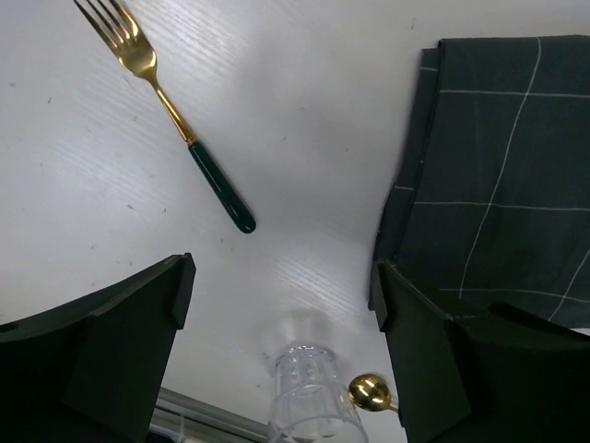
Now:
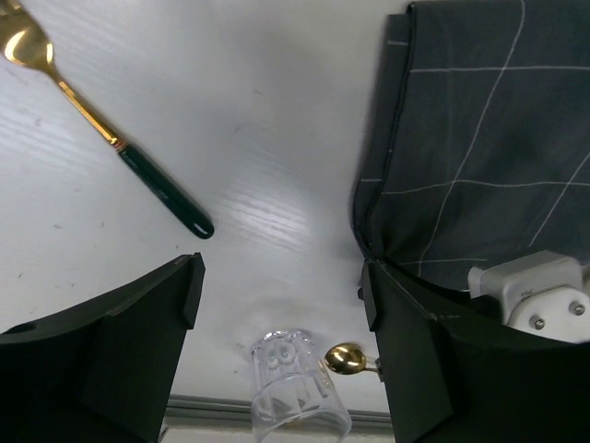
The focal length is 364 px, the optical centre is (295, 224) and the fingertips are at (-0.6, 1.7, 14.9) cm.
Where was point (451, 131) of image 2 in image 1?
[481, 149]
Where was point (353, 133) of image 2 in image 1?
[392, 145]
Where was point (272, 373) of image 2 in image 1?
[293, 382]
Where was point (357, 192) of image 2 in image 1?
[389, 199]
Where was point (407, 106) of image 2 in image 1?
[437, 121]
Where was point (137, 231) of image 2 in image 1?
[191, 219]
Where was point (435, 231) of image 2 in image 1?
[472, 251]
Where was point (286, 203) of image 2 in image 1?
[325, 209]
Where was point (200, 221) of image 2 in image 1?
[244, 216]
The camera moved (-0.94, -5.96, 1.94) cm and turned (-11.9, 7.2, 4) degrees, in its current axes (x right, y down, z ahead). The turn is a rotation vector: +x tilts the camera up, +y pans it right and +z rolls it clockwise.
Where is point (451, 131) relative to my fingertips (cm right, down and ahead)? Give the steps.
In image 1: (481, 149)
Lens distortion: small
Without the rotation = (481, 149) rotated by (11.9, -7.2, -4) degrees = (429, 60)
Parallax in y = 60 − 131 = -71 px
Pixels from centre = 60 − 224 = -164 px
Depth = (focal length × move down − pixels from centre × move ahead) / parallax = (364 × (-5.96) − (-164) × 1.94) / (-71) = (-2169.44 − (-318.16)) / (-71) = -1851.28 / (-71) = 26.1 cm
Right of the camera ≈ 11.3 cm
Down from the camera ≈ -6.8 cm
Offset = (right, down, depth) − fingertips = (11.3, -6.8, 26.1) − (-0.6, 1.7, 14.9) = (11.9, -8.5, 11.2) cm
Between the fingers? no
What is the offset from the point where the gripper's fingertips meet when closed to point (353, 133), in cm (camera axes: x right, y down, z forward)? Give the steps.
In image 1: (392, 145)
Lens distortion: small
Without the rotation = (392, 145) rotated by (11.9, -7.2, -4) degrees = (341, 58)
Parallax in y = 58 − 133 = -75 px
Pixels from centre = 58 − 224 = -166 px
Depth = (focal length × move down − pixels from centre × move ahead) / parallax = (364 × (-5.96) − (-166) × 1.94) / (-75) = (-2169.44 − (-322.04)) / (-75) = -1847.4 / (-75) = 24.6 cm
Right of the camera = (x − centre x) × depth / focal length = (353 − 295) × 24.6 / 364 = 3.9 cm
Down from the camera = (y − centre y) × depth / focal length = (133 − 224) × 24.6 / 364 = -6.1 cm
Offset = (right, down, depth) − fingertips = (3.9, -6.1, 24.6) − (-0.6, 1.7, 14.9) = (4.5, -7.8, 9.7) cm
Between the fingers? no
